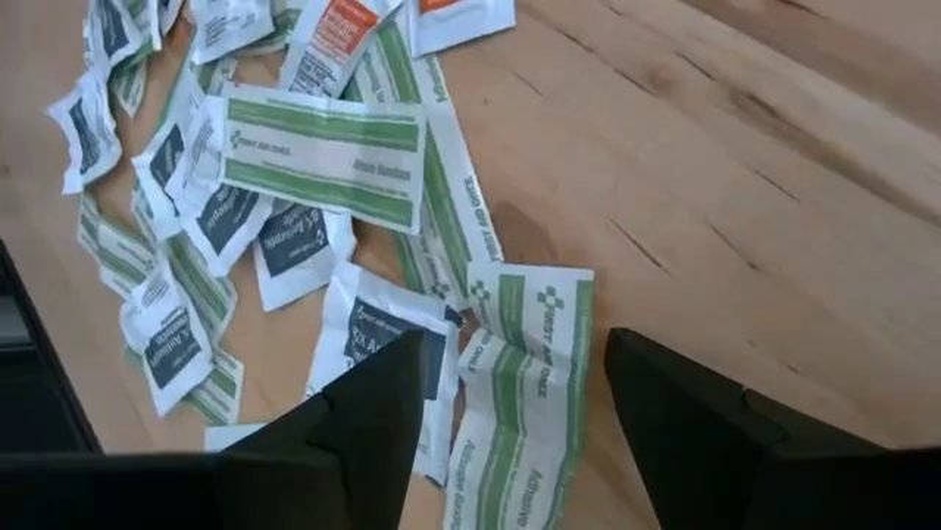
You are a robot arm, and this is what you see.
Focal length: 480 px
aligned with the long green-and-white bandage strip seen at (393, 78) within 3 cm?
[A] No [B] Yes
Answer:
A
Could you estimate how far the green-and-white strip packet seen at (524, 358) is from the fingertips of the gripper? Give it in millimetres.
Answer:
13 mm
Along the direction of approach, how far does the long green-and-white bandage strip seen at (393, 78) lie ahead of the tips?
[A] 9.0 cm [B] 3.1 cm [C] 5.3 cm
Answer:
C
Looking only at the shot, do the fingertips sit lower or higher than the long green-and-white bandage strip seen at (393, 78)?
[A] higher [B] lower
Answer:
B
